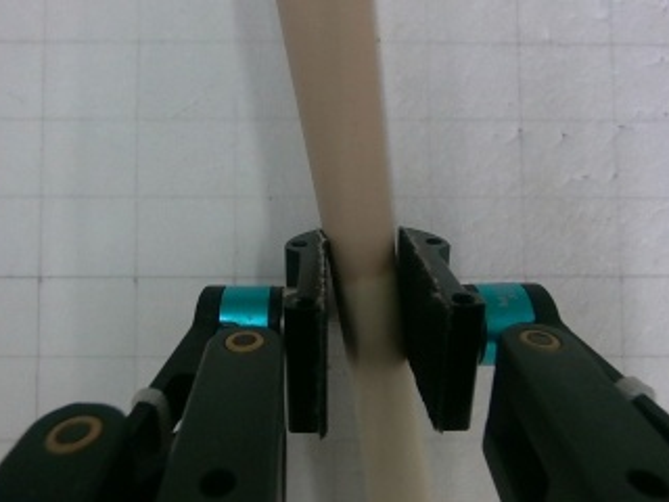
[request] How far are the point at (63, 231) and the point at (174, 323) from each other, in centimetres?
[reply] 3.6 cm
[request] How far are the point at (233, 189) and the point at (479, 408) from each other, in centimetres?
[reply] 7.7 cm
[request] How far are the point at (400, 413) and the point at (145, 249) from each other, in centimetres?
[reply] 7.0 cm
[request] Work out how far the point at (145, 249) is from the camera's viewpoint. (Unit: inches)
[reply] 4.3 in
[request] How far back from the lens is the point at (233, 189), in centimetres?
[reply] 11.1 cm
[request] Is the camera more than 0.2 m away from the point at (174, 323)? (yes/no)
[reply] no
